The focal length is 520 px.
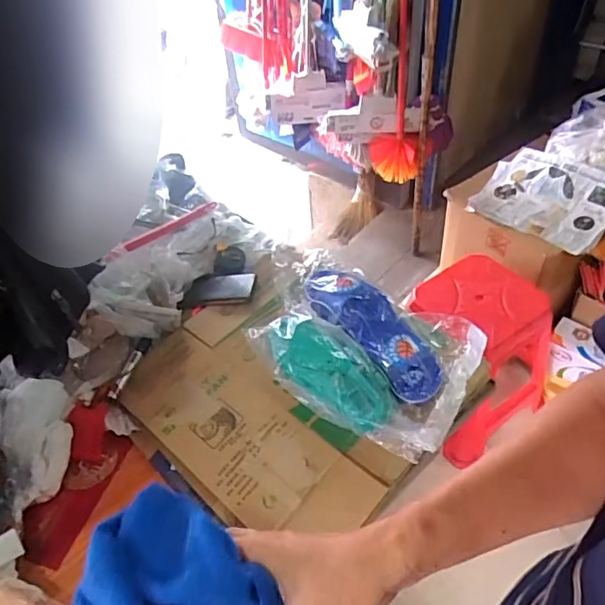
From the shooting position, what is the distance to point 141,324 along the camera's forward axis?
34.54 inches

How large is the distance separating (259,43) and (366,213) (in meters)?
0.861

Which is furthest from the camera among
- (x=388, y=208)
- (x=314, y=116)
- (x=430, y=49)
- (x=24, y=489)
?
(x=388, y=208)

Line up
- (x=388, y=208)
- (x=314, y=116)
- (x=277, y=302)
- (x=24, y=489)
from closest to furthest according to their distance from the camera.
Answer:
(x=24, y=489)
(x=277, y=302)
(x=314, y=116)
(x=388, y=208)

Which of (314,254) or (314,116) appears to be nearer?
(314,254)

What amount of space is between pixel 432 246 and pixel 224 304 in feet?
5.211

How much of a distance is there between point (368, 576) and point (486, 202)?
1.402 m

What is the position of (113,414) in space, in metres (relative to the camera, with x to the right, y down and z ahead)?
(-0.291, 0.173, 0.813)

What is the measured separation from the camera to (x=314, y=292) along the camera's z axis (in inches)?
33.81

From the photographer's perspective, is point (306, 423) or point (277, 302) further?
point (277, 302)

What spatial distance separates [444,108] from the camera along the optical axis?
208.0cm

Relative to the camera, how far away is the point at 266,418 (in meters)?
0.779

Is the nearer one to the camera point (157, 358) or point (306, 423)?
point (306, 423)

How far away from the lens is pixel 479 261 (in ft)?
4.667

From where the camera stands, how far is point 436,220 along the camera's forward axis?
2.353m

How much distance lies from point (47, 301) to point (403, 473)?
493 mm

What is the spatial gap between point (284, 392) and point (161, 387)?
0.199 m

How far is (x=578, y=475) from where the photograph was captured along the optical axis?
14.20 inches

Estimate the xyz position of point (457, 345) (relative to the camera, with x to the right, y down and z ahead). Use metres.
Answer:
(0.241, 0.068, 0.817)

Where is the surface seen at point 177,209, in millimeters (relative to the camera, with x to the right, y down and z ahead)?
(-256, -191, 1076)

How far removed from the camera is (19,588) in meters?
0.616

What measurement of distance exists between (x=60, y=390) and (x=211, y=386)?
8.91 inches

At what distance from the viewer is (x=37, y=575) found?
0.679 metres
